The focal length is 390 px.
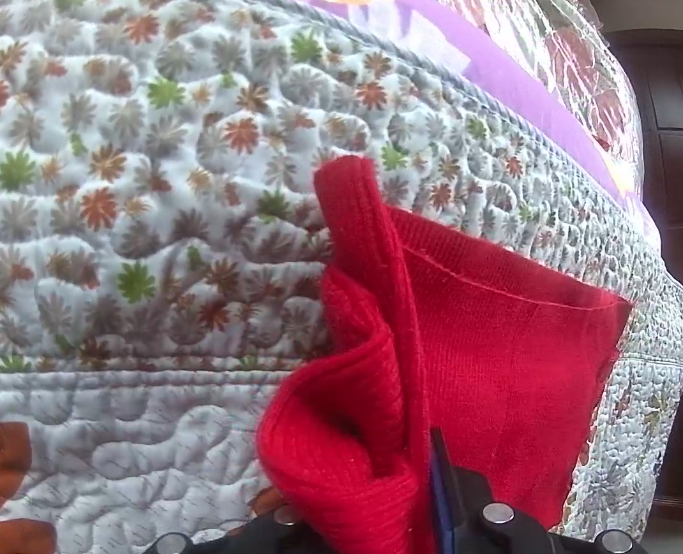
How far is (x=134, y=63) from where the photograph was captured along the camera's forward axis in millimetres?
111

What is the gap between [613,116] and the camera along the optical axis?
0.815 m

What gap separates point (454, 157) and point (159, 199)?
138mm

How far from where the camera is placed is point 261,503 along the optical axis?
0.164m

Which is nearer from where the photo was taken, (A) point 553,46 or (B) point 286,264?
(B) point 286,264

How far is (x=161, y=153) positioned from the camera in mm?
124

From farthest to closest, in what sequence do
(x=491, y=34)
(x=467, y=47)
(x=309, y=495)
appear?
1. (x=491, y=34)
2. (x=467, y=47)
3. (x=309, y=495)

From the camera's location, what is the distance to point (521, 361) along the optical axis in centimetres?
23.8

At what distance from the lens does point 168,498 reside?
5.50 inches

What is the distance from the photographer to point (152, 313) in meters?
0.131

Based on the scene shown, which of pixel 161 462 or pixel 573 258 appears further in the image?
pixel 573 258

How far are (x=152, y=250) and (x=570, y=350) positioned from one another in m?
0.304

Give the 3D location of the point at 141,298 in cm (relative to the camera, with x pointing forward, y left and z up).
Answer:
(12.8, 7.2, -0.5)

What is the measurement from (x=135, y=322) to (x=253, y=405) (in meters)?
0.063

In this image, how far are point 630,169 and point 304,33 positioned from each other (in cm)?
106.6

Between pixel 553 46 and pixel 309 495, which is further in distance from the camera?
pixel 553 46

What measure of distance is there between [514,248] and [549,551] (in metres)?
0.195

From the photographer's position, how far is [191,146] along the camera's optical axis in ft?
0.424

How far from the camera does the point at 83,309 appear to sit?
115mm

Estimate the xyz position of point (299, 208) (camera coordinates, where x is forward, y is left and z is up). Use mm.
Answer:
(155, 17, 28)

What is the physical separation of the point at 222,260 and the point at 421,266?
8.8 centimetres

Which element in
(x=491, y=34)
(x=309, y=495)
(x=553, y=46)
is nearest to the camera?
(x=309, y=495)

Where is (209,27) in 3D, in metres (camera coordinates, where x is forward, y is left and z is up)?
(0.122, 0.053, 0.097)
